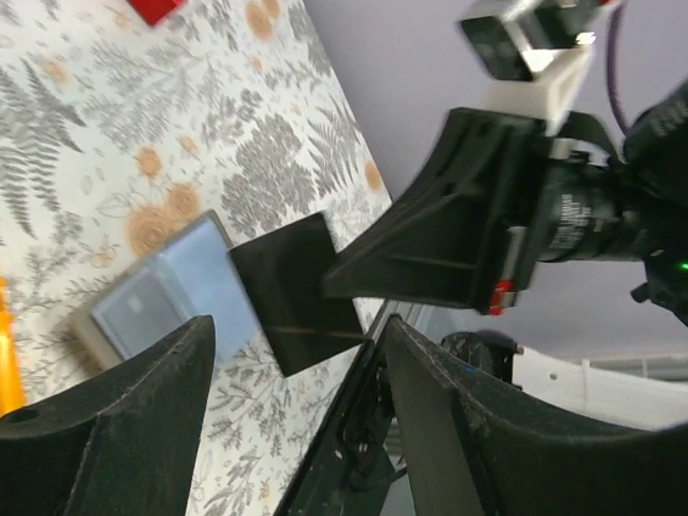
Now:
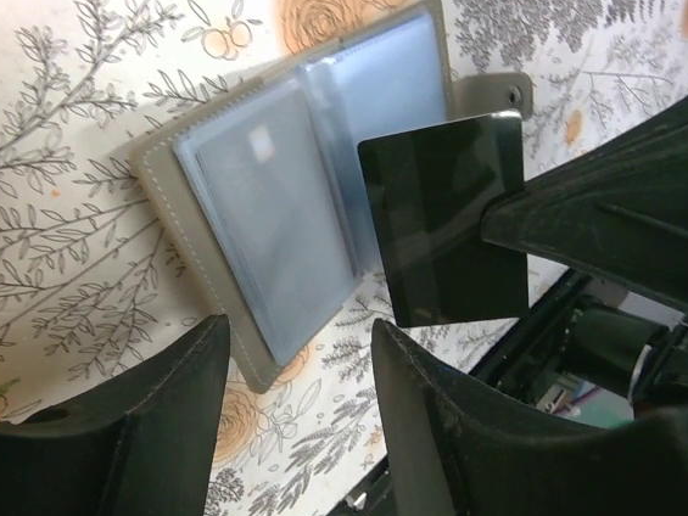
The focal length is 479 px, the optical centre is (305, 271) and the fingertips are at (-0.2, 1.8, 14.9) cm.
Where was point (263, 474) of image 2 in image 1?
out of view
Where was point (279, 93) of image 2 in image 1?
[139, 276]
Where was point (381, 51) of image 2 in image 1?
[189, 243]
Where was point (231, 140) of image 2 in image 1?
[120, 305]
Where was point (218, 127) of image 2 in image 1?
[112, 299]
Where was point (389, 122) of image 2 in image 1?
[204, 278]
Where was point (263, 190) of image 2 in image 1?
[143, 328]
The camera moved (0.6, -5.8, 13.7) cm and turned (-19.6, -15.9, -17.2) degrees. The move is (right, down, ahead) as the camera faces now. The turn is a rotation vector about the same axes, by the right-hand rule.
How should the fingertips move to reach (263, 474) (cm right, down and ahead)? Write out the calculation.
Same point in image 1: out of view, so can't triangulate
Estimated depth ≈ 23.5 cm
Right of the camera = (x − centre x) × depth ÷ focal length = (263 − 305) × 23.5 ÷ 479 = -2.1 cm
Down from the camera = (y − centre y) × depth ÷ focal length = (474 − 271) × 23.5 ÷ 479 = 10.0 cm
Offset = (right, down, depth) − fingertips = (-2.1, 10.0, 23.5) − (-0.2, 1.8, 14.9) = (-1.9, 8.2, 8.6) cm
Between the fingers? no
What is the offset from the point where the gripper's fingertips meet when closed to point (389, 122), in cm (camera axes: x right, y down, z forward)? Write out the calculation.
Same point in image 1: (204, 278)
Lens distortion: small
With the camera's turn undone = (204, 278) rotated by (19.6, 15.9, 17.2) degrees = (364, 99)
Parallax in x = 364 − 389 = -25 px
Pixels from centre = 364 − 305 = 59 px
Depth = (focal length × move right − pixels from centre × move ahead) ÷ parallax = (479 × 0.6 − 59 × 13.7) ÷ (-25) = (287.4 − 808.3) ÷ (-25) = -520.9 ÷ (-25) = 20.8 cm
Right of the camera = (x − centre x) × depth ÷ focal length = (389 − 305) × 20.8 ÷ 479 = 3.6 cm
Down from the camera = (y − centre y) × depth ÷ focal length = (122 − 271) × 20.8 ÷ 479 = -6.5 cm
Offset = (right, down, depth) − fingertips = (3.6, -6.5, 20.8) − (-0.2, 1.8, 14.9) = (3.8, -8.3, 5.9) cm
Between the fingers? no
